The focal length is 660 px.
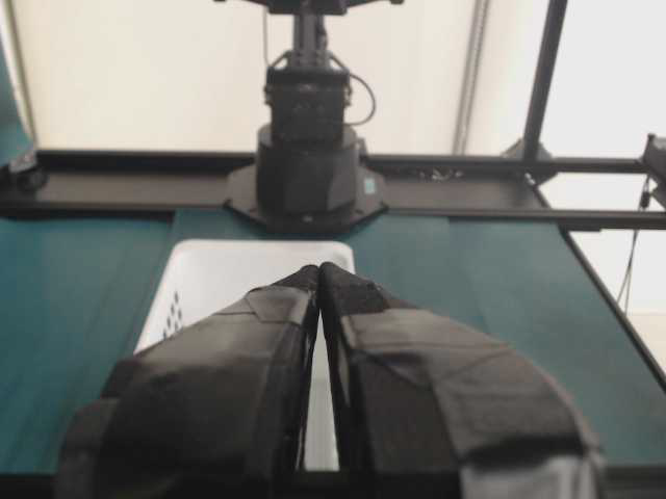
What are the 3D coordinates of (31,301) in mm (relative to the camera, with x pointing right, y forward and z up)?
(-302, 688, -59)

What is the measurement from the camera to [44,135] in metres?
1.485

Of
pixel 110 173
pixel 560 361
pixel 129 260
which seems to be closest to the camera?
pixel 560 361

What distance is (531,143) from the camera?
38.64 inches

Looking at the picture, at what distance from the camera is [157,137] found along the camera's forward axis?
148.9 cm

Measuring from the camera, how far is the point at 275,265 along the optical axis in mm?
549

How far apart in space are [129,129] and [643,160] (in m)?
1.044

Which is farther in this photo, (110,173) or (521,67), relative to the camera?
(521,67)

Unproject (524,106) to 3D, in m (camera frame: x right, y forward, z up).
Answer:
(0.437, 1.416, 0.298)

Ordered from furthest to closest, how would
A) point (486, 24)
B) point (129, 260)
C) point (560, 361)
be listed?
point (486, 24) → point (129, 260) → point (560, 361)

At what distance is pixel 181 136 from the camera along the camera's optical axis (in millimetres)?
1486

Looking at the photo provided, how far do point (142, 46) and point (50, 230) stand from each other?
68.0 cm

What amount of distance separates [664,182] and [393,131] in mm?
602

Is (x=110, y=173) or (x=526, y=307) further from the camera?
(x=110, y=173)

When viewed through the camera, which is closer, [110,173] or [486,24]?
[110,173]

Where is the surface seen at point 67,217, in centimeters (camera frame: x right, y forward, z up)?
(-32.7, 85.2, 3.6)

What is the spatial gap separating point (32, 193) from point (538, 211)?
66.9 cm

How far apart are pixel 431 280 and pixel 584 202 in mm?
473

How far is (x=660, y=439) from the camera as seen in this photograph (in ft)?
1.730

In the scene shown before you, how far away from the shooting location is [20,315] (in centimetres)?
66.7

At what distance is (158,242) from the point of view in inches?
31.58

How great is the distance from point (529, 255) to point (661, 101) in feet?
2.974

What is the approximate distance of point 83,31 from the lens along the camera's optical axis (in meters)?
1.364
